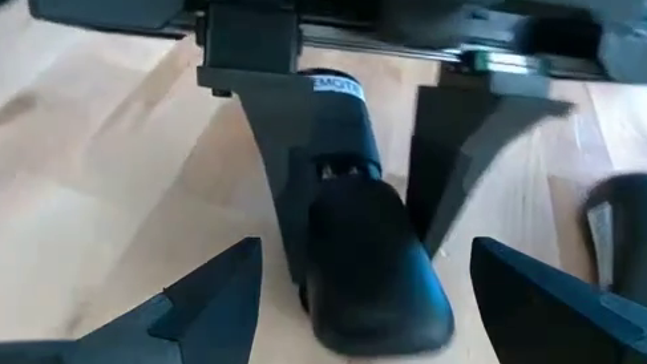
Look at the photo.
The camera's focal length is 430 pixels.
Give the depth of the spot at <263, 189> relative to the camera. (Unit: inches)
Roughly 7.5 in.
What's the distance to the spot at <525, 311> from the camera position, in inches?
3.2 in, roughly.
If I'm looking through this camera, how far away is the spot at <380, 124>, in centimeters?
The spot at <380, 124> sits about 23.3 cm away.
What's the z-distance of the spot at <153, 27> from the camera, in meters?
0.097 m from the camera.
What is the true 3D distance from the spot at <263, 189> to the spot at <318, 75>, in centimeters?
Just about 6.7 cm.
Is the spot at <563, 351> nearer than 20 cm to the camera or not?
Yes
